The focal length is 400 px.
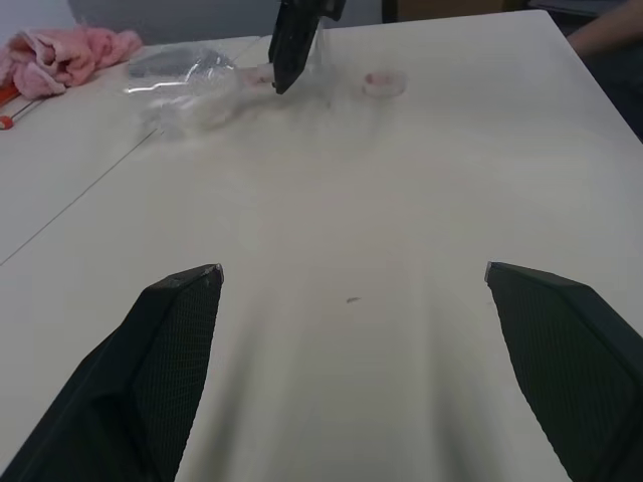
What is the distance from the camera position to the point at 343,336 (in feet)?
0.58

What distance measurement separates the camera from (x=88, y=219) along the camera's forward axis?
0.921 ft

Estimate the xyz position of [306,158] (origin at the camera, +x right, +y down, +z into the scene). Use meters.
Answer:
(-0.011, -0.065, 0.303)

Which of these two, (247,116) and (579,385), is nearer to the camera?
(579,385)

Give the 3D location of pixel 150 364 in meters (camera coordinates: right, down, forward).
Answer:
(-0.027, 0.019, 0.063)

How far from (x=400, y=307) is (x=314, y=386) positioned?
5.4cm

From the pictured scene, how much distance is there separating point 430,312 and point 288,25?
25.0 centimetres

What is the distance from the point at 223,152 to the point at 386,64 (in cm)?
21.9

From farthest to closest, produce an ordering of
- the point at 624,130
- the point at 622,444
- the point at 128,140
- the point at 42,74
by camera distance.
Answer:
the point at 42,74, the point at 128,140, the point at 624,130, the point at 622,444

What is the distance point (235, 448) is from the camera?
14.5 cm

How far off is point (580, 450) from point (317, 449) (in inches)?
3.74

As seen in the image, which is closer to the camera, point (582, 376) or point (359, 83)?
point (582, 376)

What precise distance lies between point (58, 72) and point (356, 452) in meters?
0.61

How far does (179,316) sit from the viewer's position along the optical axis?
0.243ft

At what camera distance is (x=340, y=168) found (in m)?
0.29

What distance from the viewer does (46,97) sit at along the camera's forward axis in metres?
0.52

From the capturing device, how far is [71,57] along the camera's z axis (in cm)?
51.9

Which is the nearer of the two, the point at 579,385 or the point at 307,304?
the point at 579,385

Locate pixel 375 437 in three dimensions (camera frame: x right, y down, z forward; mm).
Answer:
(19, 70, 142)

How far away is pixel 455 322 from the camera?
0.570 ft

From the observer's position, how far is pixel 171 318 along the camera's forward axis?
0.07 m

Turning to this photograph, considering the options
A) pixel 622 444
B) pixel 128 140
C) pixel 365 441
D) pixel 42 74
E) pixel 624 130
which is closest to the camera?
pixel 622 444

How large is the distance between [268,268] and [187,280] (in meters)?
0.13
